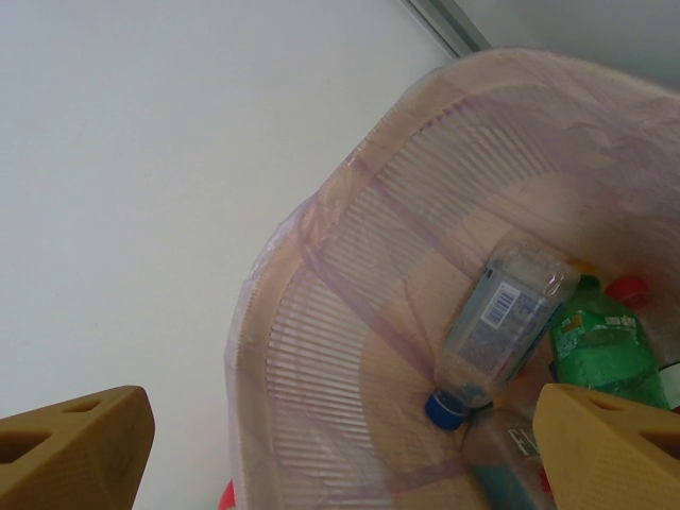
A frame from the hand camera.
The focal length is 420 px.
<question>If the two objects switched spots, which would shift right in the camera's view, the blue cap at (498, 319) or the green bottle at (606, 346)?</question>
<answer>the blue cap</answer>
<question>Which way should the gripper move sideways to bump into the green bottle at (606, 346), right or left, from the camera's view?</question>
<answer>right</answer>
